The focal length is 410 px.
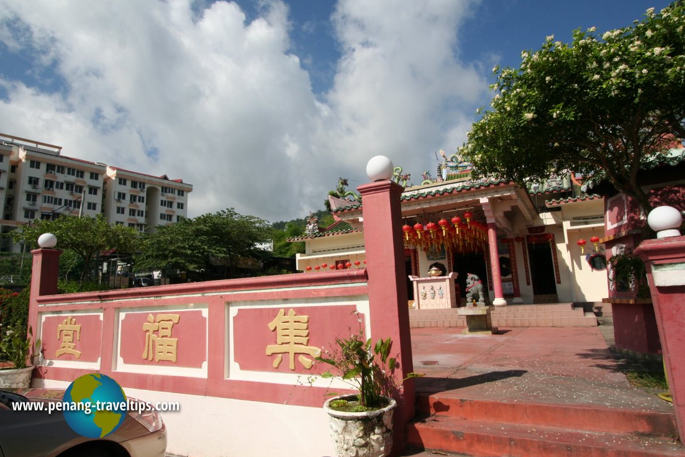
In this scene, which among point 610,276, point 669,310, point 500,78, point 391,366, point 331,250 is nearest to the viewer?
point 669,310

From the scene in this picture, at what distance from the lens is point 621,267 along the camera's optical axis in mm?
4854

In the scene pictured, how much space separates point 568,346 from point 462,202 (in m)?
5.68

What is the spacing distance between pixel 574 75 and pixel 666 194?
255 centimetres

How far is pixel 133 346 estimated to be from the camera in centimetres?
585

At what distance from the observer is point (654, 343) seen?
5.00m

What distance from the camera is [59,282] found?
18.2 metres

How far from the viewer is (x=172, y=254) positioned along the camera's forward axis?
76.9 feet

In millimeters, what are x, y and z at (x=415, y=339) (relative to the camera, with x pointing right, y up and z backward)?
(1538, -2348, -8756)

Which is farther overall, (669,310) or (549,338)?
(549,338)

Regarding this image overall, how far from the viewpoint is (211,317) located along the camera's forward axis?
5029 mm

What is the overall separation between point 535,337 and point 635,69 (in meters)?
5.89

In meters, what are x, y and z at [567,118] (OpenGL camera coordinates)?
(2.08, 1.02, -3.82)

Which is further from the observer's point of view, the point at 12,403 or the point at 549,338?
the point at 549,338

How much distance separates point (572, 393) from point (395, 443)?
1647 millimetres

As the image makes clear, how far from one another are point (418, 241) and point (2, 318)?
10640mm

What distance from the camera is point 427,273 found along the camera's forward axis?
50.9ft

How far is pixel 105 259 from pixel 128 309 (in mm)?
20092

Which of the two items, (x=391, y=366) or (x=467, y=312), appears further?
(x=467, y=312)

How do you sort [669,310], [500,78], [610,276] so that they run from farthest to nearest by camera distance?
[610,276]
[500,78]
[669,310]

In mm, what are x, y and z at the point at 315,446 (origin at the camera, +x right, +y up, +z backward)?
(-257, -2099, -3989)

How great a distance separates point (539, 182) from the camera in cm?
540

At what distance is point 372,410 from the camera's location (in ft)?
10.7
